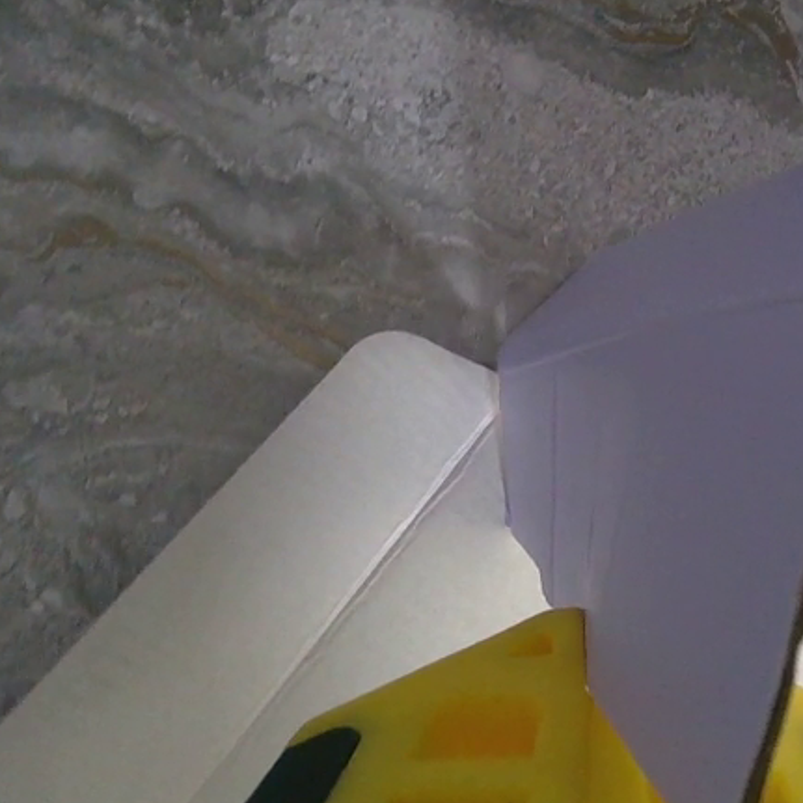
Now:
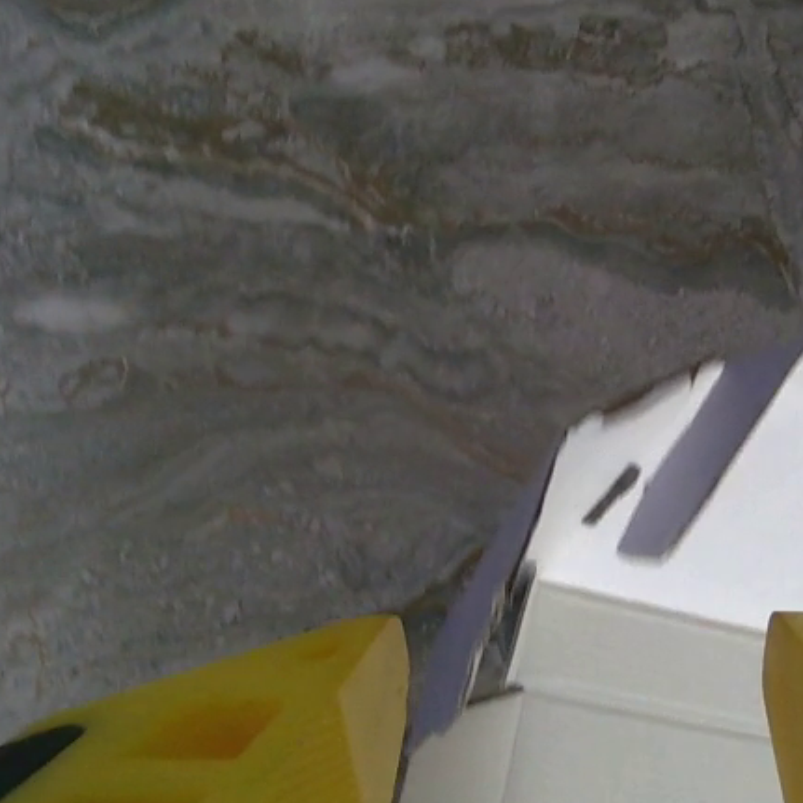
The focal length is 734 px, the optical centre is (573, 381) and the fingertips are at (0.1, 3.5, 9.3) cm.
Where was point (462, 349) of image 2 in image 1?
[292, 176]
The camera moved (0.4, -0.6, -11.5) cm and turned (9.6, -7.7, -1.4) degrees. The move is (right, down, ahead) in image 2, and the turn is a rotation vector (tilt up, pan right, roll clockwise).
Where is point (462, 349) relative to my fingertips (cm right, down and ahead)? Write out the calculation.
In image 1: (292, 176)
Lens distortion: small
Without the rotation = (292, 176) rotated by (-9.6, 7.7, 1.4) degrees = (410, 304)
Shift in x = 410 - 462 = -52 px
Pixels from centre = 410 - 573 = -163 px
Depth = (focal length * move right - pixels from centre * move ahead) / shift = (734 * 0.4 - (-163) * (-11.5)) / (-52) = (293.6 - 1874.5) / (-52) = -1580.9 / (-52) = 30.4 cm
Right of the camera = (x - centre x) * depth / focal length = (462 - 573) * 30.4 / 734 = -4.6 cm
Down from the camera = (y - centre y) * depth / focal length = (349 - 381) * 30.4 / 734 = -1.3 cm
Offset = (right, down, depth) - fingertips = (-4.6, -1.3, 30.4) - (0.1, 3.5, 9.3) = (-4.7, -4.8, 21.1) cm
Between the fingers? no
